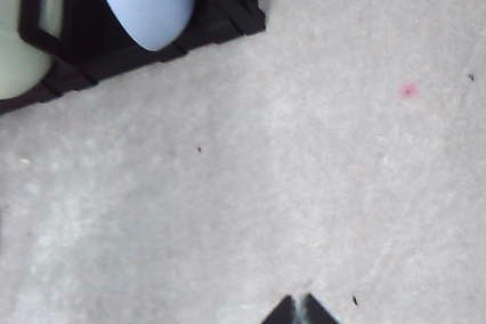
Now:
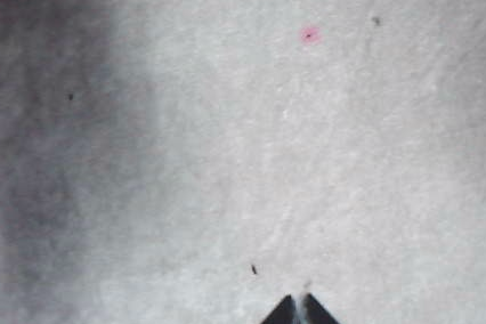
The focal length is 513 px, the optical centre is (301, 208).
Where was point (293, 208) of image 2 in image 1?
[393, 244]
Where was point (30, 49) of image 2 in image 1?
[168, 111]
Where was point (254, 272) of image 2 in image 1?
[355, 302]
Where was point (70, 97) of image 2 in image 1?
[199, 149]
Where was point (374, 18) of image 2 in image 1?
[469, 75]
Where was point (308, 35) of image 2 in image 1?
[408, 92]
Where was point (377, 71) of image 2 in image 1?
[472, 120]
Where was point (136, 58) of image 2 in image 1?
[255, 116]
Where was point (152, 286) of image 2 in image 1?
[262, 314]
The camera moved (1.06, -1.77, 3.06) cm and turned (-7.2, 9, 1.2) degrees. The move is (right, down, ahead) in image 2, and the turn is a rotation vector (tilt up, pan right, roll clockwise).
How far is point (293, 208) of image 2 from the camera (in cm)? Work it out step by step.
In image 1: (393, 244)
Lens distortion: small
With the camera's turn undone = (393, 244) rotated by (7.2, -9, -1.2) degrees = (311, 178)
Disparity in y = 178 − 208 = -30 px
Pixels from centre = 178 − 208 = -30 px
Depth = (focal length × move down − pixels from centre × move ahead) / disparity = (513 × (-1.77) − (-30) × 3.06) / (-30) = (-908.01 − (-91.8)) / (-30) = -816.21 / (-30) = 27.2 cm
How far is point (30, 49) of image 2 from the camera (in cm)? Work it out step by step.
In image 1: (168, 111)
Lens distortion: small
With the camera's turn undone = (168, 111) rotated by (7.2, -9, -1.2) degrees = (68, 38)
Disparity in x = 68 − 30 = 38 px
Pixels from centre = 68 − 301 = -233 px
Depth = (focal length × move right − pixels from centre × move ahead) / disparity = (513 × 1.06 − (-233) × 3.06) / 38 = (543.78 − (-712.98)) / 38 = 1256.76 / 38 = 33.1 cm
